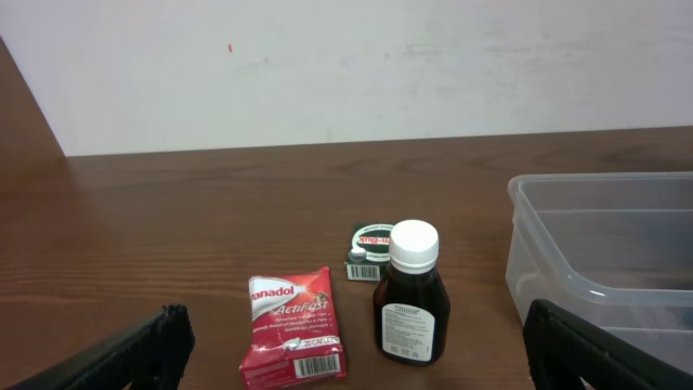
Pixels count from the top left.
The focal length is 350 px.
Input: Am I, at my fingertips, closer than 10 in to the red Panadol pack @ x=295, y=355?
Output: yes
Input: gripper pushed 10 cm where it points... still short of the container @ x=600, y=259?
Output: yes
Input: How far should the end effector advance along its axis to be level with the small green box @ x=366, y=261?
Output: ~19.4 cm
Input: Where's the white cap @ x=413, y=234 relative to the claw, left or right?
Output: right
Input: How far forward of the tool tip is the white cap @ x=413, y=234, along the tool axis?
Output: ~11.1 cm
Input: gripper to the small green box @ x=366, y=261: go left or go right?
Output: right
